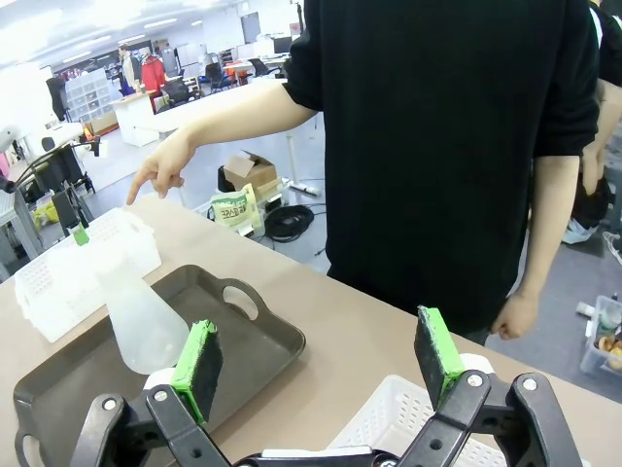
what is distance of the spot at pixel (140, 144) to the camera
Roughly 4807 millimetres

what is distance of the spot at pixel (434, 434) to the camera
Roughly 70 millimetres

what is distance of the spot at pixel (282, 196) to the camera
Roughly 2475 millimetres

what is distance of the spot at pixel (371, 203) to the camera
Roughly 466 millimetres

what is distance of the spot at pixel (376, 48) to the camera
Roughly 353 millimetres

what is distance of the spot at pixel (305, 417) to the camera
Roughly 351 millimetres

